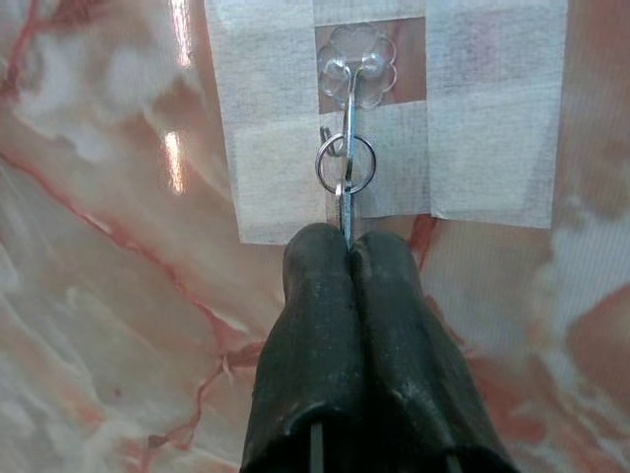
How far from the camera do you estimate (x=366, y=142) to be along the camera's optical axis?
11.5cm

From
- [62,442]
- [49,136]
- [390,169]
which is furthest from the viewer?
[62,442]

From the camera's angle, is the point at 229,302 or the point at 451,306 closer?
the point at 451,306

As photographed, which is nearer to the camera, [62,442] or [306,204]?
[306,204]

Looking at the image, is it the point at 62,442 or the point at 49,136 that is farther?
the point at 62,442

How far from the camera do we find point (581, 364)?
0.411 feet

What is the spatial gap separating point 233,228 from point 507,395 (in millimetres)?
111

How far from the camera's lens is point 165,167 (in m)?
0.137

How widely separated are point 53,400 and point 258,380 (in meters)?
0.206

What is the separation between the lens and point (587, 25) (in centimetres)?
9.2

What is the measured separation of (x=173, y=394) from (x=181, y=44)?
148 mm

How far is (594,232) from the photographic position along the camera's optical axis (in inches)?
4.30

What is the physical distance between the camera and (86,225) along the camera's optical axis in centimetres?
15.6

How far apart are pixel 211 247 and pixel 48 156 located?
0.070m

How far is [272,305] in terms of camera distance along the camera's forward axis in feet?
0.486

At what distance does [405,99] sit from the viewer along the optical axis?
0.108 metres

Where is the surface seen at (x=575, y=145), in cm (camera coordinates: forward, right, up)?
(10.2, 6.6, 2.3)

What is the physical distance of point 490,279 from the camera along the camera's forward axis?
0.122 m

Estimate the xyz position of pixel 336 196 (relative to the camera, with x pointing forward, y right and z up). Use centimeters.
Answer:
(12.4, 0.5, 1.2)

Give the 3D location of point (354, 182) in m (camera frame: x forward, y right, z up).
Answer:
(0.120, 0.011, 0.016)

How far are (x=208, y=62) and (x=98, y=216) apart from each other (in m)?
0.076

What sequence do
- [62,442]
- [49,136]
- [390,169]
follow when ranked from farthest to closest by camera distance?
1. [62,442]
2. [49,136]
3. [390,169]

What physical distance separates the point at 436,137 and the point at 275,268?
2.72 inches
